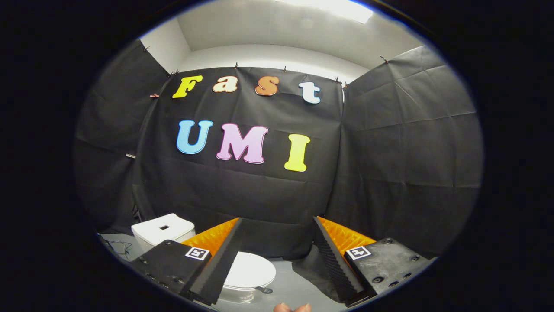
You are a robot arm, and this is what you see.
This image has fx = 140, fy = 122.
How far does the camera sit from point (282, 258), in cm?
98 cm or so.
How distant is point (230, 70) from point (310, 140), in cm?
Best guess: 112 cm.
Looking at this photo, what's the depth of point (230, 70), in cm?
It's about 105 cm away.
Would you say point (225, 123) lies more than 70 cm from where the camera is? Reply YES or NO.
YES
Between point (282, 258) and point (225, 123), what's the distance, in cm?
I'd say 146 cm.
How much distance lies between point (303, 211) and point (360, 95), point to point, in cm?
About 120 cm, straight-line.
